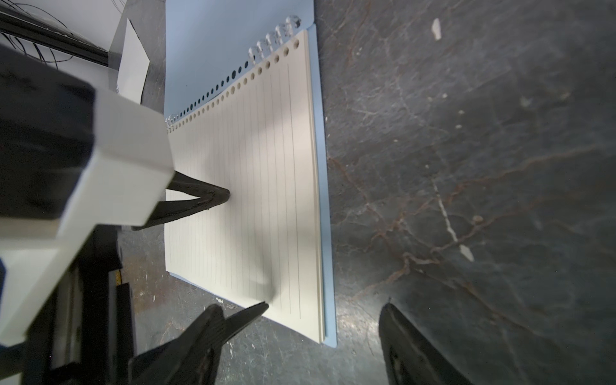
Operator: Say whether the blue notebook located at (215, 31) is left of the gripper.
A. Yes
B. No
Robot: A
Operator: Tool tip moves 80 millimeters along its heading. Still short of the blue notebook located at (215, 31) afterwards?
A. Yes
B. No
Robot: A
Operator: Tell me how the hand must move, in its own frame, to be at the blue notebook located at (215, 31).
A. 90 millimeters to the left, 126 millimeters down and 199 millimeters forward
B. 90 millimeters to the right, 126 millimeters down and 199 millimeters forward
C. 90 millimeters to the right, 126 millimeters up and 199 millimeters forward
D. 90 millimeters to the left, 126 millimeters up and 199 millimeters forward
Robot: D
